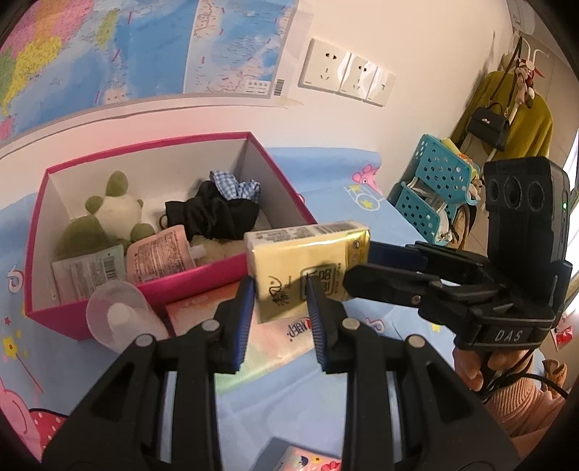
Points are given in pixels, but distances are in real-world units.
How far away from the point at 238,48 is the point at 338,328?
1.041 feet

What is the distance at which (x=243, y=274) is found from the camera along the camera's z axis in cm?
19.5

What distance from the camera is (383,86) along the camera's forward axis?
1.229 feet

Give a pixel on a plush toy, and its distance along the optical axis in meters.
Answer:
[108, 213], 0.193 meters

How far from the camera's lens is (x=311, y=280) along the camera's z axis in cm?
11.2

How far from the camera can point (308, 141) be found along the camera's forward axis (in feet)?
1.345

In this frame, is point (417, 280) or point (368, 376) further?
point (417, 280)

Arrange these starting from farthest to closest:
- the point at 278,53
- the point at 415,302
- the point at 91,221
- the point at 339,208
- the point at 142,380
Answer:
the point at 339,208 → the point at 278,53 → the point at 91,221 → the point at 415,302 → the point at 142,380

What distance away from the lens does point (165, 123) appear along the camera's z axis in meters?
0.249

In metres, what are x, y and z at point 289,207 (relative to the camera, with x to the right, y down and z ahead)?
(0.010, -0.022, 0.246)

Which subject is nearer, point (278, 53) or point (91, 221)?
point (91, 221)

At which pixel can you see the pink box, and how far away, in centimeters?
(202, 278), 16.3 centimeters

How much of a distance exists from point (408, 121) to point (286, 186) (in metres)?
0.540

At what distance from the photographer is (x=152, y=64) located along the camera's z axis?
0.178 meters

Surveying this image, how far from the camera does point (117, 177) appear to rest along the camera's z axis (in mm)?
200

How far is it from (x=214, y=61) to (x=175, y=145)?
123 mm

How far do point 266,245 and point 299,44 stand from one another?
0.314 metres

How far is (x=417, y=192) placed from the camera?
728mm

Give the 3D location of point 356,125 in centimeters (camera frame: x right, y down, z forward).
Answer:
(17.0, -22.8, 44.0)
